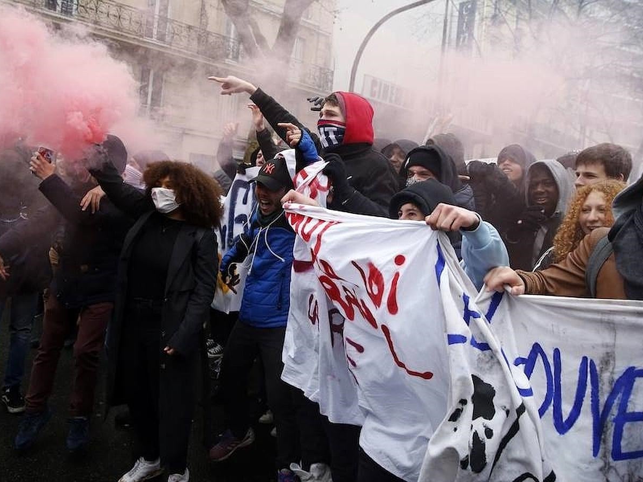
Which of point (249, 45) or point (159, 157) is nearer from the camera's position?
point (159, 157)

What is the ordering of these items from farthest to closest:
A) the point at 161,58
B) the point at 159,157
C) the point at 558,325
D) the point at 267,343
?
the point at 161,58 → the point at 159,157 → the point at 267,343 → the point at 558,325

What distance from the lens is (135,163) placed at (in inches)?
190

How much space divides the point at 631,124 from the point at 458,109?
4540 mm

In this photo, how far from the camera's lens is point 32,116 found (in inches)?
120

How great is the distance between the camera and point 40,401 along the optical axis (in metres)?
3.42

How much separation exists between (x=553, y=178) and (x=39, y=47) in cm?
343

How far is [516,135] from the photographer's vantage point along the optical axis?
11.6 meters

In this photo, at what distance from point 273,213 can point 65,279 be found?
1424 millimetres

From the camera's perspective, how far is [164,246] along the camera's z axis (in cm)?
310

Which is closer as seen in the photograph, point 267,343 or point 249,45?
point 267,343

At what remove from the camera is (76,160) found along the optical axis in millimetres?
3212

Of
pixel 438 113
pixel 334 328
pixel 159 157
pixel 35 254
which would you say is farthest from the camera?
pixel 438 113

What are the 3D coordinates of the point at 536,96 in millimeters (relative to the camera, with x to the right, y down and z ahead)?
(4106, -2773, 10195)

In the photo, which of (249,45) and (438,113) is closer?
(249,45)

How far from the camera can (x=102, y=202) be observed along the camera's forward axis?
344cm

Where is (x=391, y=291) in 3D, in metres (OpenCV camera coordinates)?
(0.27, 0.19, 2.04)

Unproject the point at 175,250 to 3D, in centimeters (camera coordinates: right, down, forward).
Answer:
(-84, 5, 306)

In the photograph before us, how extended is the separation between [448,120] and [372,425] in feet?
17.2

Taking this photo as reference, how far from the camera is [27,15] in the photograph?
3.03 m

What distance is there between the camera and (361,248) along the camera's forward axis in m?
2.21

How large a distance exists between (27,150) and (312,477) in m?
2.72

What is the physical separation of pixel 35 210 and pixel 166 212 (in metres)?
1.41
